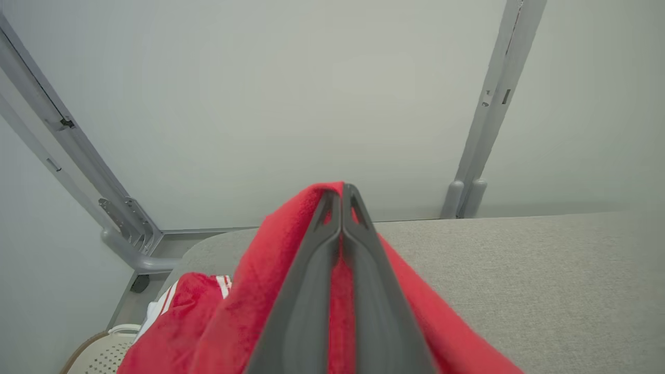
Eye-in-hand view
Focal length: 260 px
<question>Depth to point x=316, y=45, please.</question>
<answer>50.7 cm</answer>
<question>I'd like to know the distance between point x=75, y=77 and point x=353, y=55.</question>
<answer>61.2 cm</answer>
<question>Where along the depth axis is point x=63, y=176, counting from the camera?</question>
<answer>54.2 cm</answer>
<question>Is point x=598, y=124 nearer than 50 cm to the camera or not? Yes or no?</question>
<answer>no</answer>
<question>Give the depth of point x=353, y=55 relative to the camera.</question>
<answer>51.9 cm</answer>
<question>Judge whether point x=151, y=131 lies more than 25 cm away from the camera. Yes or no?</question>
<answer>yes</answer>
